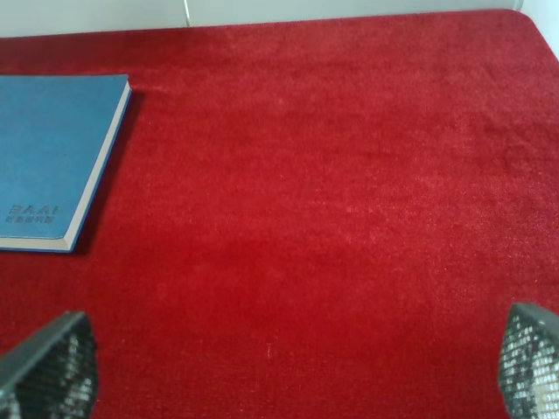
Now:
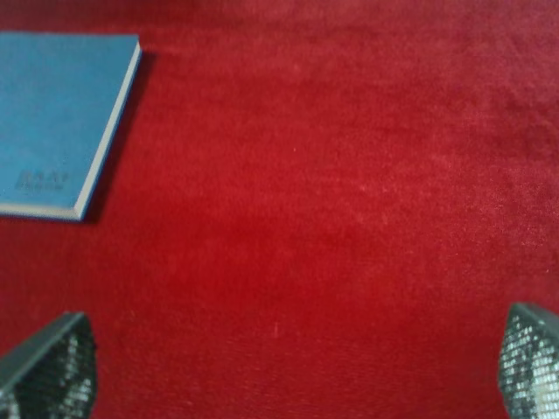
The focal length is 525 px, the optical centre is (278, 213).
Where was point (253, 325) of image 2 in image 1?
[245, 347]
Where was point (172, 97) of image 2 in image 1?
[161, 132]
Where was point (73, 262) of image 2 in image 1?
[63, 293]
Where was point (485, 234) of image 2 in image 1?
[472, 249]
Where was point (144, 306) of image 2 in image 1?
[135, 333]
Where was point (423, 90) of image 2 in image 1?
[404, 117]
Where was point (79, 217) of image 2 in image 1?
[69, 248]
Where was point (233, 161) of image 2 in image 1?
[221, 189]
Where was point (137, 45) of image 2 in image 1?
[127, 84]
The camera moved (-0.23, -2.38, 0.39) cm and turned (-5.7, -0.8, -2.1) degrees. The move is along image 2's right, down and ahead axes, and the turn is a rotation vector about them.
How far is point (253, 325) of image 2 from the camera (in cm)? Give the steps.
Same point in image 1: (245, 347)
Lens distortion: small
With the camera's turn undone = (245, 347) rotated by (5.7, 0.8, 2.1) degrees = (249, 291)
Parallax in y = 291 - 325 = -34 px
Pixels from centre = 291 - 213 = 78 px
Depth = (focal length · move down - pixels from centre · move ahead) / parallax = (525 · (-2.38) - 78 · 0.39) / (-34) = (-1249.5 - 30.42) / (-34) = -1279.92 / (-34) = 37.6 cm
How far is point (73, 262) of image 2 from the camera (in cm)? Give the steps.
Same point in image 1: (63, 293)
Lens distortion: small
With the camera's turn undone = (63, 293) rotated by (5.7, 0.8, 2.1) degrees = (72, 232)
Parallax in y = 232 - 262 = -30 px
Pixels from centre = 232 - 213 = 19 px
Depth = (focal length · move down - pixels from centre · move ahead) / parallax = (525 · (-2.38) - 19 · 0.39) / (-30) = (-1249.5 - 7.41) / (-30) = -1256.91 / (-30) = 41.9 cm
